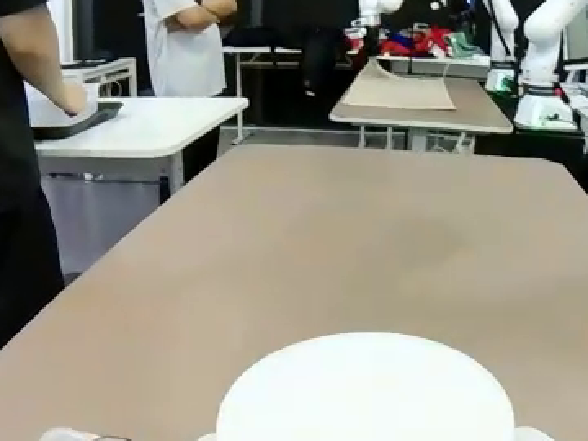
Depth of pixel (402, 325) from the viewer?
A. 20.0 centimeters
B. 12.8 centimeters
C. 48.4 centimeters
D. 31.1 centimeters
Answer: C
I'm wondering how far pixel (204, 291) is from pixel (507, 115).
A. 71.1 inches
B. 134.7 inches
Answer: A
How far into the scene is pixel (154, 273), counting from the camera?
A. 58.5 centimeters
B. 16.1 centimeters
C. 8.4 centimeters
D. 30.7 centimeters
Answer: A
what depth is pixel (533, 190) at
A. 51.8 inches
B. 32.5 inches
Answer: B
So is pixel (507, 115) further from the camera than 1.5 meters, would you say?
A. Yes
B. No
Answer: A
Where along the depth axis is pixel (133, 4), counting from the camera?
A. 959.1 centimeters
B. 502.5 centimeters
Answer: B
